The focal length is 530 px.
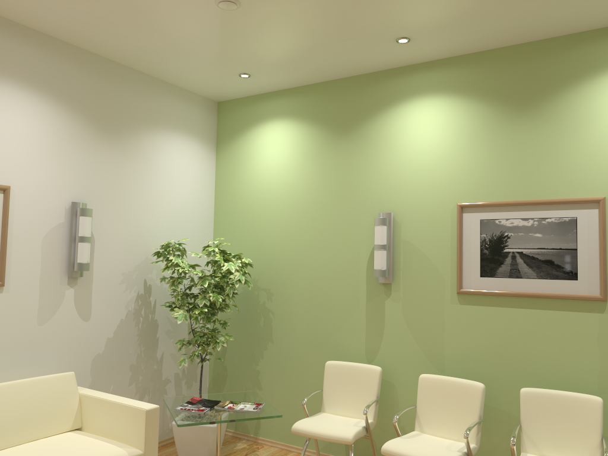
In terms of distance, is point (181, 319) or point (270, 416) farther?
point (181, 319)

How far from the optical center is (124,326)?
4.47 m

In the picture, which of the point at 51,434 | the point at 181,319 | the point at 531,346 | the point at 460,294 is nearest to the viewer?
the point at 51,434

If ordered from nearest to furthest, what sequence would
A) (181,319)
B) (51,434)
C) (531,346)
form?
(51,434) → (531,346) → (181,319)

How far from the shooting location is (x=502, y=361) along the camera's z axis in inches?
151

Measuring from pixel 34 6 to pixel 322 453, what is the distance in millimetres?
4080

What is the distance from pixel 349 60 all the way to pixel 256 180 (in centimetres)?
150

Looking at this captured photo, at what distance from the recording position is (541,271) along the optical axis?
373 centimetres

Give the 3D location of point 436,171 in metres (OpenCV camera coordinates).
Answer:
(1.05, -0.45, 4.19)

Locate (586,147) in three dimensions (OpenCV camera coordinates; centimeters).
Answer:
(194, -55, 363)

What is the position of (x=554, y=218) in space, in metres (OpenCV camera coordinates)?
(1.76, -0.07, 3.70)

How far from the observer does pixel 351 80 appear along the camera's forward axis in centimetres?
466

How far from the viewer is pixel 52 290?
3.94 metres

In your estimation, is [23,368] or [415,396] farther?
[415,396]

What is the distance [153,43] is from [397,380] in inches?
129

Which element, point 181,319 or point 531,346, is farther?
point 181,319

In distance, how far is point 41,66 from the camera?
12.8ft

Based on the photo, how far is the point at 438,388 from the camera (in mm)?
3853

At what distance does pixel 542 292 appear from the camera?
3709mm

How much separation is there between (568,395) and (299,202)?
2.64 metres

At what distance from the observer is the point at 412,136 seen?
4320 mm

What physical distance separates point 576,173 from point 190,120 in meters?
3.43

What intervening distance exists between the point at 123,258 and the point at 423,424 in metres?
2.75
